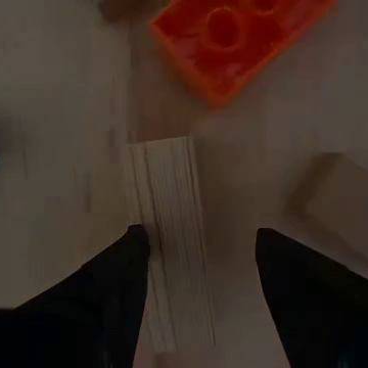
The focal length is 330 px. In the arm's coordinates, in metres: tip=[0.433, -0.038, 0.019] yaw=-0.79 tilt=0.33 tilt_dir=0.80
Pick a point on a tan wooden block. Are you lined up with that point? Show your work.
Tan wooden block: pixel (170, 221)
Going straight down, the gripper lands at: (207, 243)
Error right in the picture: about -0.013 m
Error up in the picture: about 0.007 m
Picture right, in the arm's axes = (cos(yaw), sin(yaw)) = (cos(-0.79), sin(-0.79)) = (0.704, -0.710)
Picture up, in the arm's axes = (-sin(yaw), cos(yaw)) = (0.710, 0.704)
Move = error right * picture right + error up * picture up = -0.013 * (0.704, -0.710) + 0.007 * (0.710, 0.704) = (-0.004, 0.014) m
New position = tip + move = (0.433, -0.038) + (-0.004, 0.014) = (0.429, -0.024) m
Distance to move = sqrt((-0.004)^2 + 0.014^2) = 0.015 m
Lined up (within 0.02 m)? 0.015 < 0.02, so yes
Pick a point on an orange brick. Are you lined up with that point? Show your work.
Orange brick: pixel (241, 37)
Going straight down, the gripper lands at: (207, 243)
Error right in the picture: about 0.010 m
Error up in the picture: about 0.064 m
Picture right, in the arm's axes = (cos(yaw), sin(yaw)) = (cos(-0.79), sin(-0.79)) = (0.704, -0.710)
Picture up, in the arm's axes = (-sin(yaw), cos(yaw)) = (0.710, 0.704)
Move = error right * picture right + error up * picture up = 0.010 * (0.704, -0.710) + 0.064 * (0.710, 0.704) = (0.052, 0.038) m
New position = tip + move = (0.433, -0.038) + (0.052, 0.038) = (0.485, 0.000) m
Distance to move = sqrt(0.052^2 + 0.038^2) = 0.064 m
Lined up (within 0.02 m)? 0.064 >= 0.02, so no
